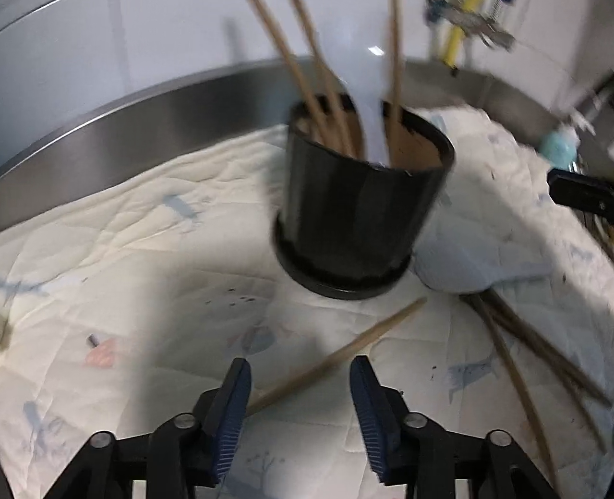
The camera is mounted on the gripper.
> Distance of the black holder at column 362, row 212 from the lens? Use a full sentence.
The distance between the lens and the black holder at column 362, row 212 is 6.0 inches.
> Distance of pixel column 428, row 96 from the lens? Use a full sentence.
The distance between the lens and pixel column 428, row 96 is 15.3 inches.
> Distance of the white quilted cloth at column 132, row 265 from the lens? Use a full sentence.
The distance between the lens and the white quilted cloth at column 132, row 265 is 8.2 inches.
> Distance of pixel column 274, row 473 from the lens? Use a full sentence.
The distance between the lens and pixel column 274, row 473 is 5.1 inches.
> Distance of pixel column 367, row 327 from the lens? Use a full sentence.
The distance between the lens and pixel column 367, row 327 is 7.8 inches.
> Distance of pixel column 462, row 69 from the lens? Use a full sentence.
The distance between the lens and pixel column 462, row 69 is 15.4 inches.
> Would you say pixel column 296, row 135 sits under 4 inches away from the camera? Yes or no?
No
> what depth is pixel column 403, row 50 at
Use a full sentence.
Pixel column 403, row 50 appears at a camera distance of 12.8 inches.
